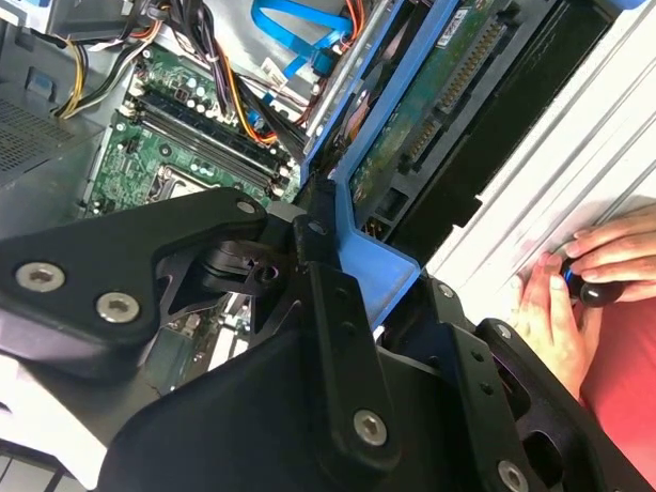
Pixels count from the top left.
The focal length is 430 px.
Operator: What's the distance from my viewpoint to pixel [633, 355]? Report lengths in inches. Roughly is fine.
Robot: Approximately 23 inches
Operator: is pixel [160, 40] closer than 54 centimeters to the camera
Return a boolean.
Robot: True
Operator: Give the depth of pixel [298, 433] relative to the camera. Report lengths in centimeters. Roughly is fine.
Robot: Approximately 7 centimeters
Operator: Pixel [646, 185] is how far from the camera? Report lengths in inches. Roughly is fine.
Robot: Approximately 17 inches
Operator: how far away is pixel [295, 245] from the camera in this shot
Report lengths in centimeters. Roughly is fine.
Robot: Approximately 11 centimeters
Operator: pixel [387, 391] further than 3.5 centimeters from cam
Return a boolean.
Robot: True
